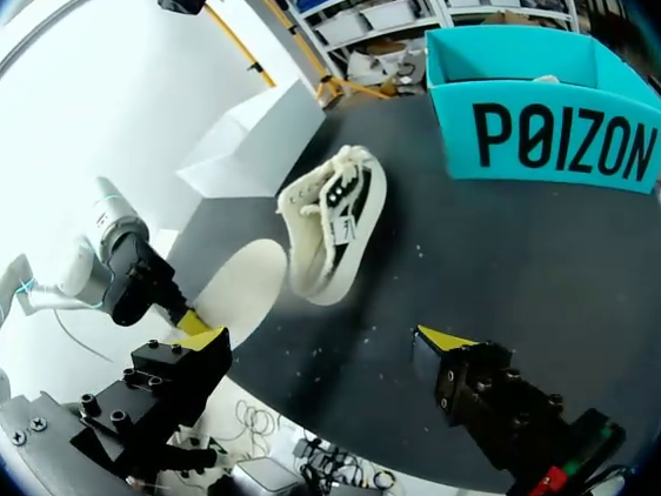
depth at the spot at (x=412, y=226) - 33cm
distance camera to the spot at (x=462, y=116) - 23cm
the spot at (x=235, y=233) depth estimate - 54cm
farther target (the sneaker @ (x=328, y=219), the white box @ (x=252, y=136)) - The white box
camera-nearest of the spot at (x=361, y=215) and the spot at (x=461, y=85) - The spot at (x=461, y=85)
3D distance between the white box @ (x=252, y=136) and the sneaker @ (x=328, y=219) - 30cm
